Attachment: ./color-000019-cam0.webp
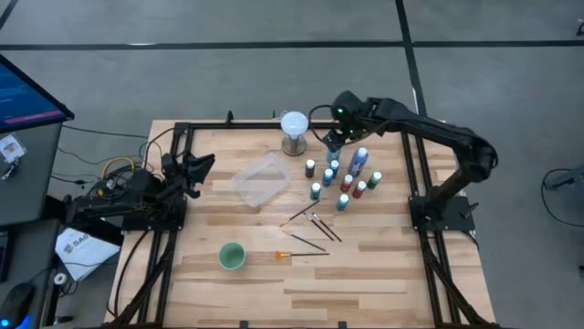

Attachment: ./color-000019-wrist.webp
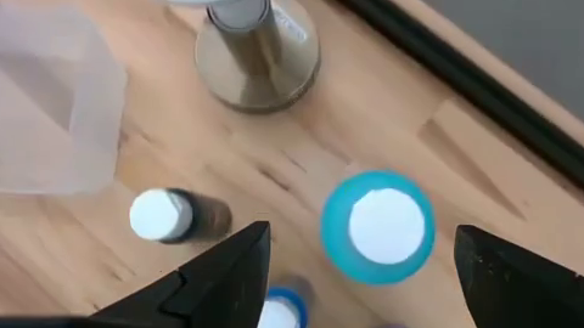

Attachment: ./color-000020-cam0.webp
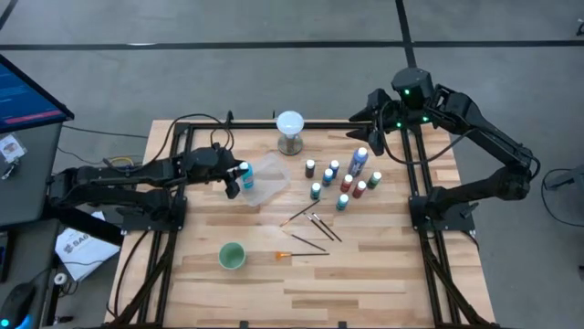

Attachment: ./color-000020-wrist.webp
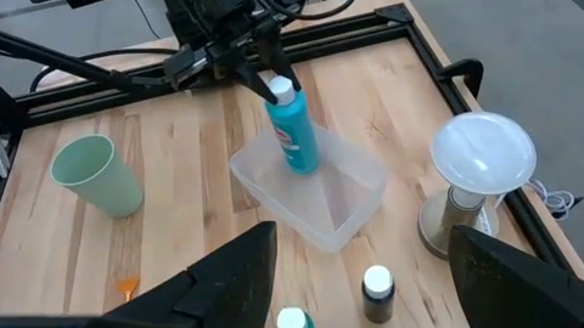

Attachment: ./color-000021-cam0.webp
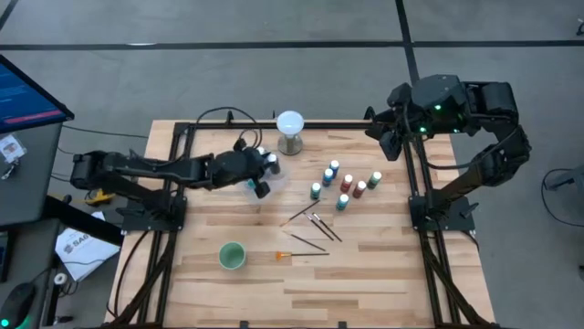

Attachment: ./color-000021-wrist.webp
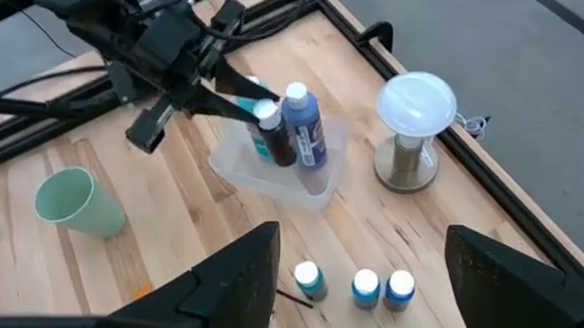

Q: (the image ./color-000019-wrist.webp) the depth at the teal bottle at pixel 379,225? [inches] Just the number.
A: 5.6
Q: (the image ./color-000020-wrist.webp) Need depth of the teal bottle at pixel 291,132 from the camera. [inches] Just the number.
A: 19.2
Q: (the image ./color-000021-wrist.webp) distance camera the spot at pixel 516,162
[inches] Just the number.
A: 58.7
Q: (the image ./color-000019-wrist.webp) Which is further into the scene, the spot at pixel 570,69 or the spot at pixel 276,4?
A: spot at pixel 570,69
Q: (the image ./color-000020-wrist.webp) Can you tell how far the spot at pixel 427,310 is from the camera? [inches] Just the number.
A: 17.2
